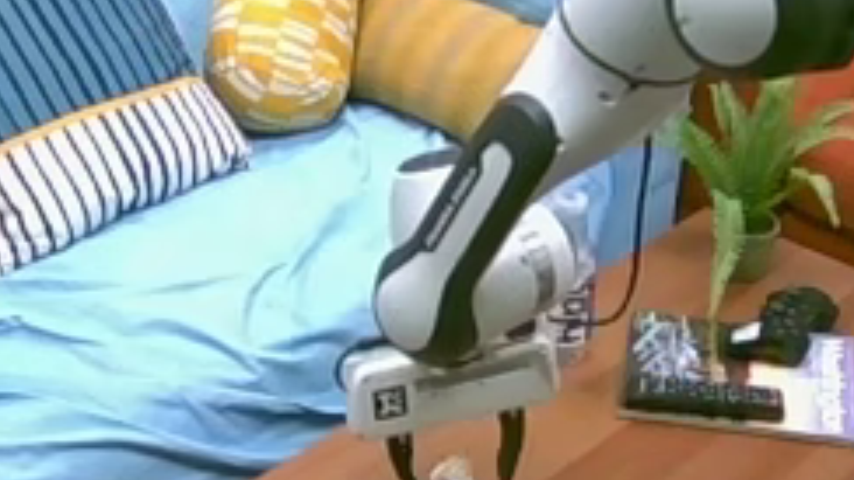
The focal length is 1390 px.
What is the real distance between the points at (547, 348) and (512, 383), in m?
0.047
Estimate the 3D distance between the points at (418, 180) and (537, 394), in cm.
25.3
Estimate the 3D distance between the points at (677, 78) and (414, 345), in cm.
29.0
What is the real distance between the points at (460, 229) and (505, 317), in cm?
10.2
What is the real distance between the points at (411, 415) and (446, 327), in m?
0.218
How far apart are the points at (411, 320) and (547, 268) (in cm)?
12.6
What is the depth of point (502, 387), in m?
1.282
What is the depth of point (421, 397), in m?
1.261
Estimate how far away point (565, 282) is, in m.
1.142
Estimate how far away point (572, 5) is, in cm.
96.3
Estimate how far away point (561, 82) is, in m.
0.959
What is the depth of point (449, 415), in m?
1.278
